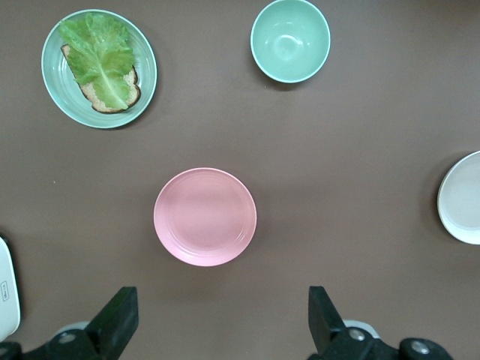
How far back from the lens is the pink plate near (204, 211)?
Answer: 583 millimeters.
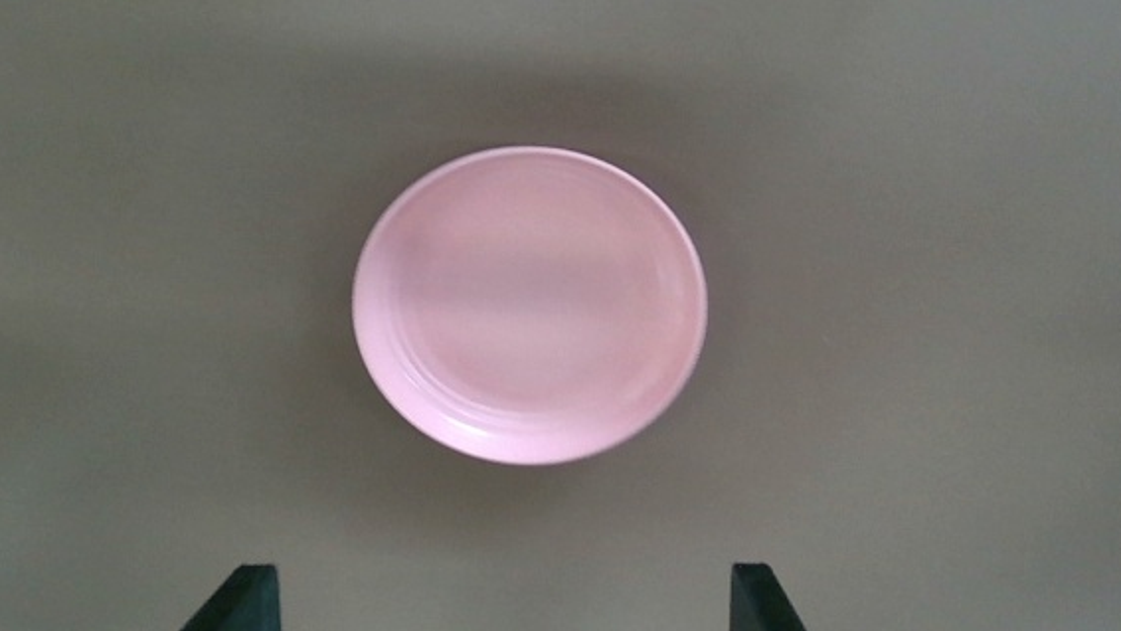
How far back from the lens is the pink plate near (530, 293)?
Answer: 452 millimeters.
